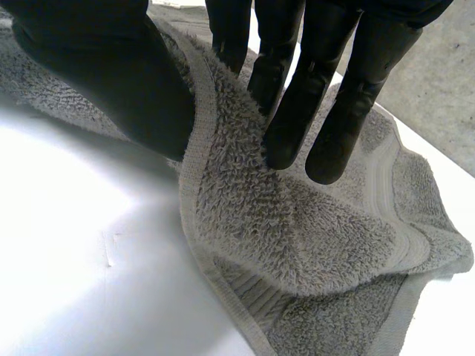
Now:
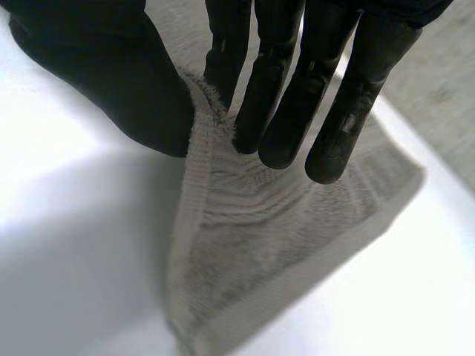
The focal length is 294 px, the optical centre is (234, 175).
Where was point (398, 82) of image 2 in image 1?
[424, 114]
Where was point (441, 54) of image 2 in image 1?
[466, 83]
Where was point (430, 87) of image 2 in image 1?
[460, 115]
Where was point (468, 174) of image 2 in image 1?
out of view
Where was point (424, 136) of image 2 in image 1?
[463, 164]
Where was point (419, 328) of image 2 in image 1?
out of view
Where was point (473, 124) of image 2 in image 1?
out of view
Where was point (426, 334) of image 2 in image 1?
out of view
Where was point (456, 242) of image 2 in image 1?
out of view
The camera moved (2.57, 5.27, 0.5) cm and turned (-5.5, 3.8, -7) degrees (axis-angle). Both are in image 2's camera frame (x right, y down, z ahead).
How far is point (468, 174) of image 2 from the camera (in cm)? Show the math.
Match in image 1: out of view, so can't triangulate
Estimated depth ≈ 52.7 cm
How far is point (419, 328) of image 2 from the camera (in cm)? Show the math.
Match in image 1: out of view, so can't triangulate
Estimated depth ≈ 32.8 cm
